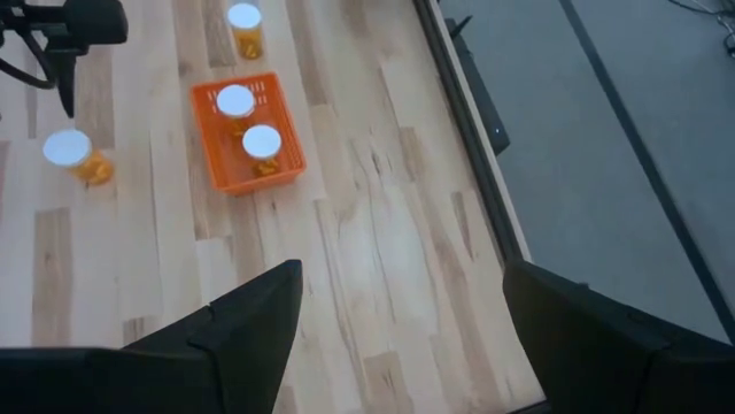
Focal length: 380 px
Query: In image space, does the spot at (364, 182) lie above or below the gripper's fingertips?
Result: above
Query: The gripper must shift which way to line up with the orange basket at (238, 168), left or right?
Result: left
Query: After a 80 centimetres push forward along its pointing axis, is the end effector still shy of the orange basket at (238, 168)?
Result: no
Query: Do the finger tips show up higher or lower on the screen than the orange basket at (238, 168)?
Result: lower
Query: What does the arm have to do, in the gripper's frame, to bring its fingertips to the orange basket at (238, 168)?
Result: left 18.7 centimetres; down 7.0 centimetres; forward 39.8 centimetres
